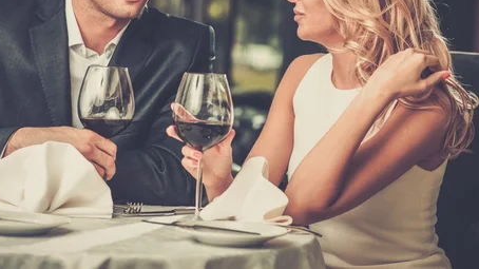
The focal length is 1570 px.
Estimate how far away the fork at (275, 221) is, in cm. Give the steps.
Edges: (227, 217), (322, 236)
True size ~ 14.2 cm
Size in the image = sqrt((322 - 227)**2 + (236 - 217)**2) = 97 px
Distance = focal length * true size / size in the image = 1570 * 14.2 / 97 = 229.8 cm
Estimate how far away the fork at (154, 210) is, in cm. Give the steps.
Edges: (113, 209), (195, 209)
True size ~ 12.6 cm
Size in the image = 195 - 113 = 82 px
Distance = focal length * true size / size in the image = 1570 * 12.6 / 82 = 241.2 cm
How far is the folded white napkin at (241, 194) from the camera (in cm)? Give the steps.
Edges: (202, 208), (285, 208)
True size ~ 12.3 cm
Size in the image = 285 - 202 = 83 px
Distance = focal length * true size / size in the image = 1570 * 12.3 / 83 = 232.7 cm
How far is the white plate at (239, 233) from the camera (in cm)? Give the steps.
Edges: (180, 228), (289, 229)
True size ~ 14.9 cm
Size in the image = sqrt((289 - 180)**2 + (229 - 228)**2) = 109 px
Distance = focal length * true size / size in the image = 1570 * 14.9 / 109 = 214.6 cm
